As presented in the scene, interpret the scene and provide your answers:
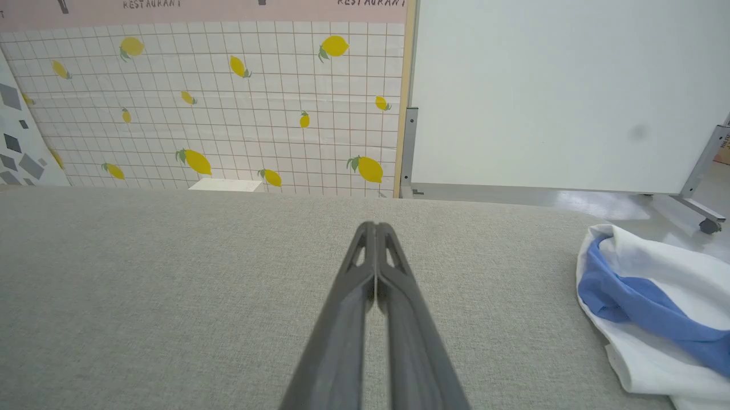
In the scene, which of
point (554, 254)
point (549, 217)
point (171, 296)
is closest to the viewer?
point (171, 296)

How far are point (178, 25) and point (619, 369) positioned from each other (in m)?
1.08

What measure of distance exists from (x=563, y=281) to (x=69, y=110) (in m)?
1.41

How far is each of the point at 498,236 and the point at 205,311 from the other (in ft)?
1.04

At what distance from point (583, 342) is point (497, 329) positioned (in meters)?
0.07

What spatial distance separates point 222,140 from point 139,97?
0.28 meters

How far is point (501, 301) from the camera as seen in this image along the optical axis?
0.24m

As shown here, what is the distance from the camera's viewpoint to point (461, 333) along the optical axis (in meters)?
0.21

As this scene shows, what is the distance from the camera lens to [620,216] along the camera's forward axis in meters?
1.10

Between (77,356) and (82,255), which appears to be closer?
(77,356)

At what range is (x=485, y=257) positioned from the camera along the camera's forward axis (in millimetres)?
300

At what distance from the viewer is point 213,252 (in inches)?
11.50

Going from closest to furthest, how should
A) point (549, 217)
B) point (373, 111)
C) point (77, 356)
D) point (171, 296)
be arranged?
point (77, 356)
point (171, 296)
point (549, 217)
point (373, 111)

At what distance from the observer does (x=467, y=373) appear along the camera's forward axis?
7.39 inches

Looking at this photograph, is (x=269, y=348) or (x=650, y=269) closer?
(x=269, y=348)

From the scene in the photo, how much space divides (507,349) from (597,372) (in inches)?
2.51

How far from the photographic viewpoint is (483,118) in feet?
3.23

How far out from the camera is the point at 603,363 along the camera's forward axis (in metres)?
0.20

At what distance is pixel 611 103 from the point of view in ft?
3.05

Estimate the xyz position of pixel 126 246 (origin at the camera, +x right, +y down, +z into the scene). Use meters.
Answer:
(-0.263, 0.046, 0.300)

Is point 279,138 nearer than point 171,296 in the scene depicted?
No

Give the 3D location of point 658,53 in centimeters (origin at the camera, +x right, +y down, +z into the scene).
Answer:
(94.3, -48.9, 84.2)

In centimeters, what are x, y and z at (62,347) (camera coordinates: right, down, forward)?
(-22.7, 10.7, 19.5)
